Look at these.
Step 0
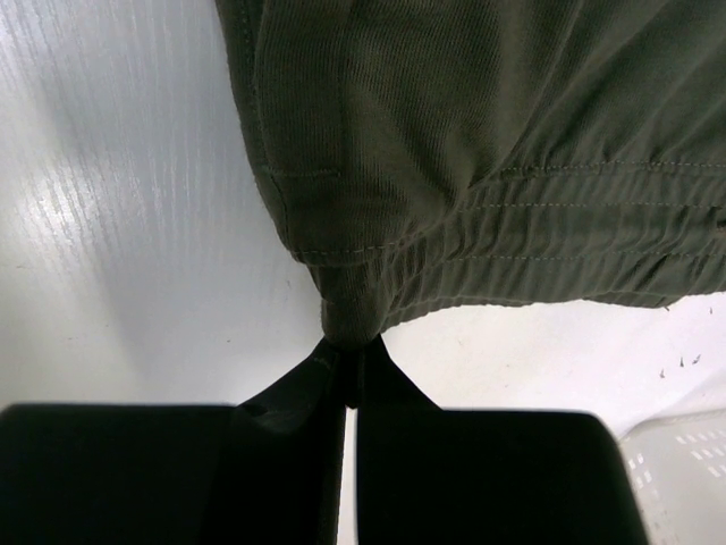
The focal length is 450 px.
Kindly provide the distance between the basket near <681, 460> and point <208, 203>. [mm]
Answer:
360 mm
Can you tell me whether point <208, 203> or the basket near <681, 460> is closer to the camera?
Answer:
point <208, 203>
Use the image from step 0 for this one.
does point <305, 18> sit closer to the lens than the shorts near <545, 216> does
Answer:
yes
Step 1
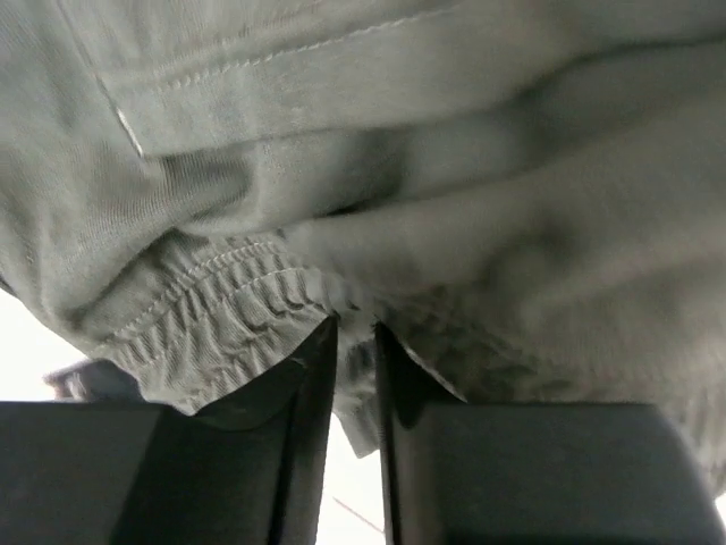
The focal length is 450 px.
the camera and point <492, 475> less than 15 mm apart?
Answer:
no
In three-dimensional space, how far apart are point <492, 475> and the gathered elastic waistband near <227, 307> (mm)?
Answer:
131 mm
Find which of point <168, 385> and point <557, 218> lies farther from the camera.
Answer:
point <168, 385>
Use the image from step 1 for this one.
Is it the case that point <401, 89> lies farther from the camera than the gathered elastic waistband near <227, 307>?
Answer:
no
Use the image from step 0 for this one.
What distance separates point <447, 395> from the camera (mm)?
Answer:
251 mm
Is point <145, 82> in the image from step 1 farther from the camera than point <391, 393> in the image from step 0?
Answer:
yes
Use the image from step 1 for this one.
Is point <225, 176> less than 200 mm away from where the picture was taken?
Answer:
yes
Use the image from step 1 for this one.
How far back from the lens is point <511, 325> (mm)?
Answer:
111 mm
